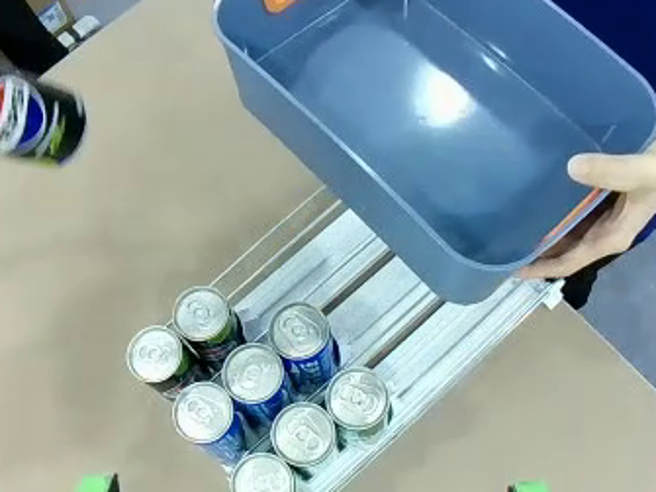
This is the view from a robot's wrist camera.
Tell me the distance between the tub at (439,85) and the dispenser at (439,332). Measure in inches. approx 10.5 in
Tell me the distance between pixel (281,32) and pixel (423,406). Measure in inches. approx 15.0 in
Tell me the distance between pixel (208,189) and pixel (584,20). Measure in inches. approx 17.8 in
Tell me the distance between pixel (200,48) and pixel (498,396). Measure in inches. approx 22.6 in
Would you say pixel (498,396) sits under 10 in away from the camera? no
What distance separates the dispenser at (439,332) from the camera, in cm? Estimated at 71.5 cm.
